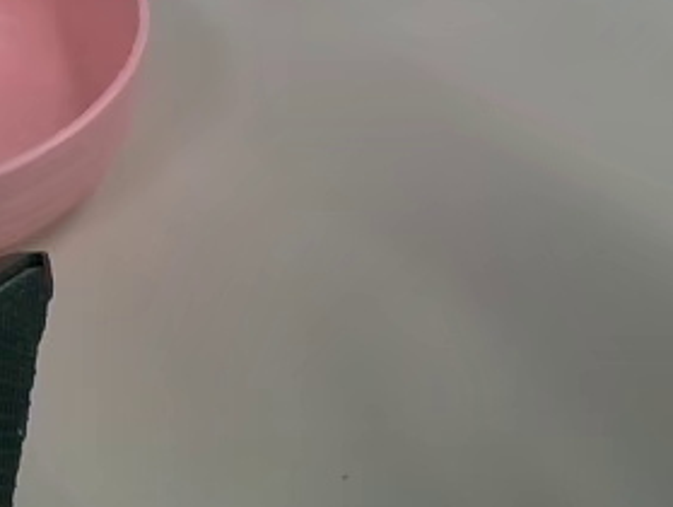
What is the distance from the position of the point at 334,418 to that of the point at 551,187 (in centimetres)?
10.8

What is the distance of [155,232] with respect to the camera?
284mm

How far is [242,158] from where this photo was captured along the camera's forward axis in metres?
0.306

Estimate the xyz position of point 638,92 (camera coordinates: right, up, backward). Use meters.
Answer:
(0.103, 0.055, -0.330)

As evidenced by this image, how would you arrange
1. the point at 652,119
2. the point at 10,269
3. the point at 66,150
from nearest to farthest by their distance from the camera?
1. the point at 10,269
2. the point at 66,150
3. the point at 652,119

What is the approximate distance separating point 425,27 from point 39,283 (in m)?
0.277

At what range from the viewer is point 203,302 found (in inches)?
10.57

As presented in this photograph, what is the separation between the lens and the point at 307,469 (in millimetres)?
237

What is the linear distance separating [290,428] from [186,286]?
5.4 centimetres

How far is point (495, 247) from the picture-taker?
28.5cm

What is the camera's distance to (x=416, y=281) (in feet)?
0.905

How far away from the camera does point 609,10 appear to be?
0.360 m

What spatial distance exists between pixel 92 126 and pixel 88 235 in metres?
0.051

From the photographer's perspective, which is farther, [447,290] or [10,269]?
[447,290]

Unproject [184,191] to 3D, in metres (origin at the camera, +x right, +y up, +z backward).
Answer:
(-0.047, 0.019, -0.296)

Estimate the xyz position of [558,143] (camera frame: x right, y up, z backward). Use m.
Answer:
(0.072, 0.036, -0.314)

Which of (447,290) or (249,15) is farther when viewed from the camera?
(249,15)

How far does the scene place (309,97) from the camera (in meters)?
0.326

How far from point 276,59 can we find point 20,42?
0.089m

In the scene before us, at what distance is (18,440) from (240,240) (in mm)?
195

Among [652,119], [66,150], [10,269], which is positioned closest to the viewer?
[10,269]

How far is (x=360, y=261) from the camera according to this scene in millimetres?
280
